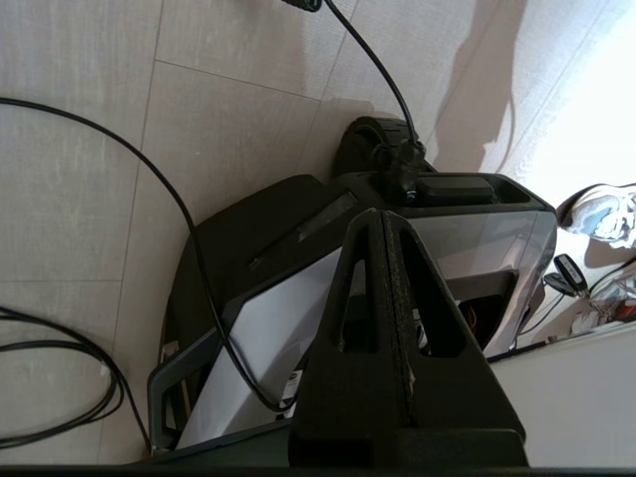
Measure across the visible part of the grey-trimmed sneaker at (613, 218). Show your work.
Real span: about 13.3 cm
Opposite edges: (613, 186), (613, 246)
Apparent span = 246 - 186 = 60 px
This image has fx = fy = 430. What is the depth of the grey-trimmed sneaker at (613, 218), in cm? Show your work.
Distance from the camera = focal length * real span / apparent span = 430 * 13.3 / 60 = 95.3 cm
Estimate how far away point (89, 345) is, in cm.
68.0
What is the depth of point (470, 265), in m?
0.469
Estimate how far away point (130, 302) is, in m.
0.660
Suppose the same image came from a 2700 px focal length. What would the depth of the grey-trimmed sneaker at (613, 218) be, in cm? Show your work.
Distance from the camera = focal length * real span / apparent span = 2700 * 13.3 / 60 = 598.5 cm
